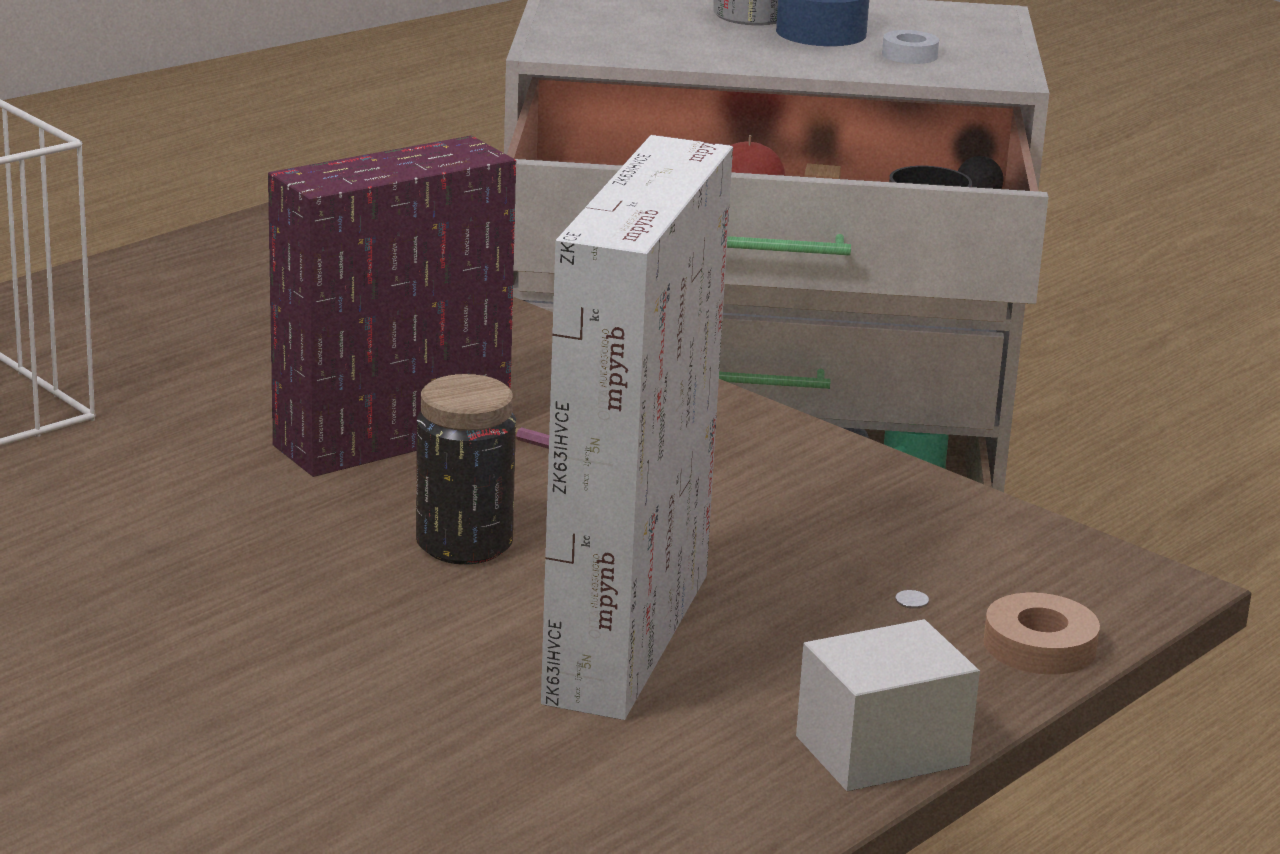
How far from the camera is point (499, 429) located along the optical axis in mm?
1705

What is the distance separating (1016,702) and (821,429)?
39.4cm

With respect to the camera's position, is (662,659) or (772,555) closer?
(662,659)

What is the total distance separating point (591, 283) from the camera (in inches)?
57.47

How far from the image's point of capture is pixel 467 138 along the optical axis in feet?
6.166

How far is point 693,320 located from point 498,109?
10.059 feet

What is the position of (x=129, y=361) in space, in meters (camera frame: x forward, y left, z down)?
(2.010, 0.390, -0.050)

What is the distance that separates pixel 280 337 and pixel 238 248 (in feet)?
1.351

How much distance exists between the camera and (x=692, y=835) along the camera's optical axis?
1.464m

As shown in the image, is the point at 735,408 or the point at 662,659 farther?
the point at 735,408

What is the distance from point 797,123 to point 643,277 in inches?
53.75

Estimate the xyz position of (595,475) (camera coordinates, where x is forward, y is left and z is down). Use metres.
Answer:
(1.508, 0.025, 0.028)

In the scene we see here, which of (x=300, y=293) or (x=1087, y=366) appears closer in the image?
(x=300, y=293)

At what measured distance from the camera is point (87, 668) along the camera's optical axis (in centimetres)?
159.8

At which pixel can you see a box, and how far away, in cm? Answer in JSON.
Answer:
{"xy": [887, 704], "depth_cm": 149.5}

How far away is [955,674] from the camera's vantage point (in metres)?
1.508

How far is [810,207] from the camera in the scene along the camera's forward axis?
8.140 ft

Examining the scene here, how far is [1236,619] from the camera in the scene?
1750 mm
